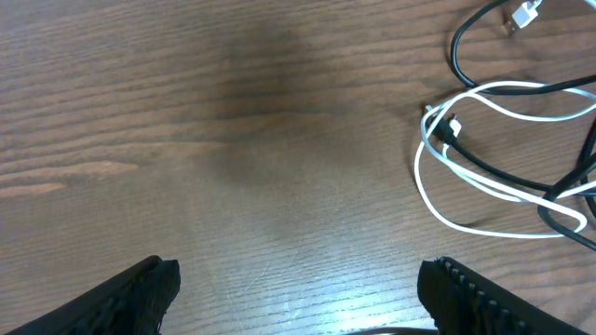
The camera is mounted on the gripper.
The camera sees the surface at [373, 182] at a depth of 24.1 cm.
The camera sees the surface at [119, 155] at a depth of 24.4 cm.
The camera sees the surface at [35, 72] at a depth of 25.0 cm.
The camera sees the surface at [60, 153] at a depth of 24.4 cm.
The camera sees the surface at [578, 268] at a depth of 23.4 cm.
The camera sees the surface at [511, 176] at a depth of 24.0 cm.
